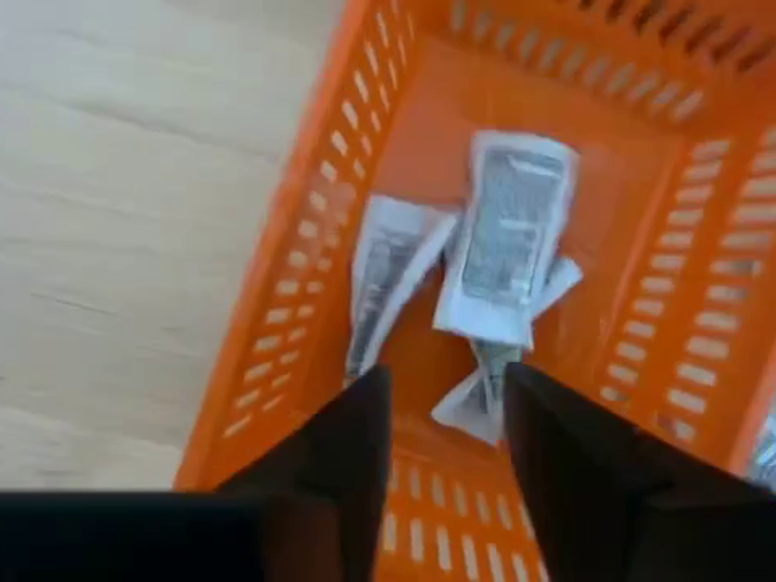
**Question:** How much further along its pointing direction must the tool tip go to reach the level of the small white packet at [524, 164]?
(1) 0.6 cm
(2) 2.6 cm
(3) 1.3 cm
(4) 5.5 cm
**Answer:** 4

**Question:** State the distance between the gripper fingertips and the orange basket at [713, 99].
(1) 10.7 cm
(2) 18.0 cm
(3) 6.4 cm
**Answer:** 1

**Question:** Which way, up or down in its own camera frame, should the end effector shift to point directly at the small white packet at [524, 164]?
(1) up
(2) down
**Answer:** 1

